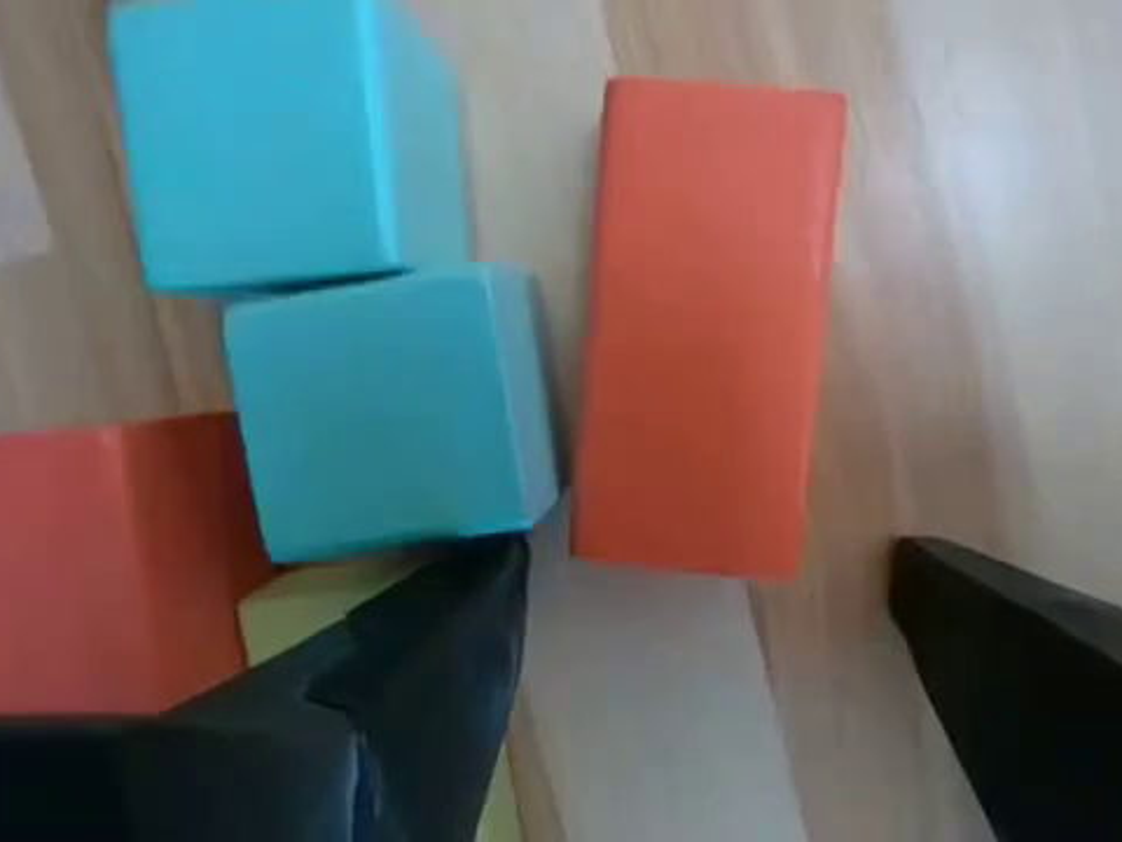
the orange-red bar grip opening - 1.0 in.
the orange-red bar actual length - 2.1 in.
depth of the orange-red bar - 3.4 in.
